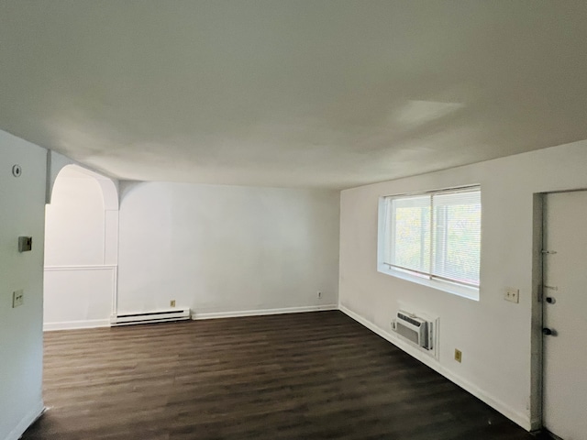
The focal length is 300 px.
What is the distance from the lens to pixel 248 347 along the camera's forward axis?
3789 mm

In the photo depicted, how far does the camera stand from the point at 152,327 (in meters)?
4.43

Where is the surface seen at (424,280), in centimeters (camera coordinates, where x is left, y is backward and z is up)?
(-162, -370, -74)

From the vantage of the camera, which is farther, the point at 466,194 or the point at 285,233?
the point at 285,233

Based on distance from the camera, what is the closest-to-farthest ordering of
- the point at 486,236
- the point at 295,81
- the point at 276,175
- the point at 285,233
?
1. the point at 295,81
2. the point at 486,236
3. the point at 276,175
4. the point at 285,233

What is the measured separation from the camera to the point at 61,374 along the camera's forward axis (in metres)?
3.08

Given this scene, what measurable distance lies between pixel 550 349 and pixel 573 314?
35 centimetres

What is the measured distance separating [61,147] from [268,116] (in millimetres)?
1907

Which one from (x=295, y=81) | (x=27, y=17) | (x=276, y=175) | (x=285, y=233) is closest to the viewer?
(x=27, y=17)

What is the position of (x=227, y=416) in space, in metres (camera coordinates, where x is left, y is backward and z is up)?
(0.54, -2.46, -1.62)

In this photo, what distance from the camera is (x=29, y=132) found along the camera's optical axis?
202cm

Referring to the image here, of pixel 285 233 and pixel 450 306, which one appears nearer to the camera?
pixel 450 306

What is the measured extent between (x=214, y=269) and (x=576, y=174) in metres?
4.49

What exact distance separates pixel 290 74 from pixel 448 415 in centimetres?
292

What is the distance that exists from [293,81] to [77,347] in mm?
4238

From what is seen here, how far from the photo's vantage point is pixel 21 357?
2.26 m

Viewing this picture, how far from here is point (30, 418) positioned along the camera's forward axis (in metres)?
2.33

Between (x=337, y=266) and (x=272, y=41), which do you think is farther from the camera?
(x=337, y=266)

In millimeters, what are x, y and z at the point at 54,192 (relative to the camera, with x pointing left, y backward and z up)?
(3425, -4277, 401)

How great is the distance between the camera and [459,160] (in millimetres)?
2711

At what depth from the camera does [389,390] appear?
9.46 ft

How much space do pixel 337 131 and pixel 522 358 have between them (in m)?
2.34

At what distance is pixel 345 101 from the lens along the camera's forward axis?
4.55ft
